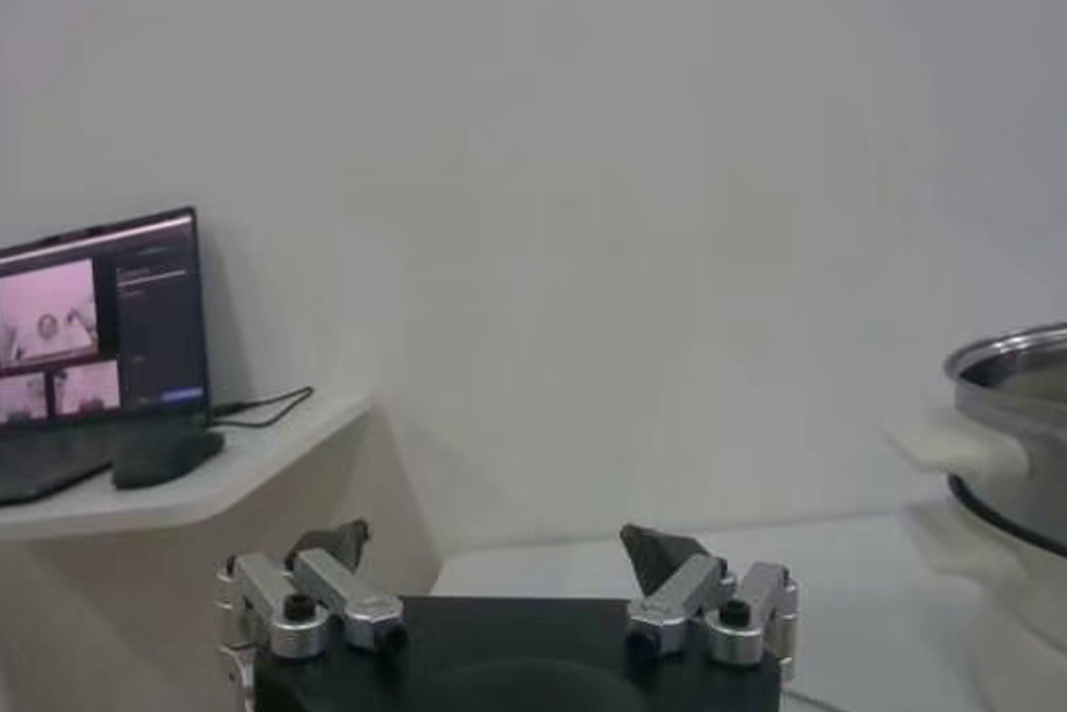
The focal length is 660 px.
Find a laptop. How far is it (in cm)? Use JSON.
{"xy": [83, 298], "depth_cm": 81.9}
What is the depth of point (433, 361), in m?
0.782
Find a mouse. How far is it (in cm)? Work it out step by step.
Location: (159, 453)
Edge pixels: (114, 462), (221, 445)
Size in pixels = √((221 − 114)² + (462 − 445)²) = 108 px
Real size ≈ 8.7 cm
Distance = focal length × real size ÷ size in pixels = 660 × 8.7 ÷ 108 = 53.2 cm
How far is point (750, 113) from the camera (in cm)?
66.8
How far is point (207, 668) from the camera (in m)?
0.922
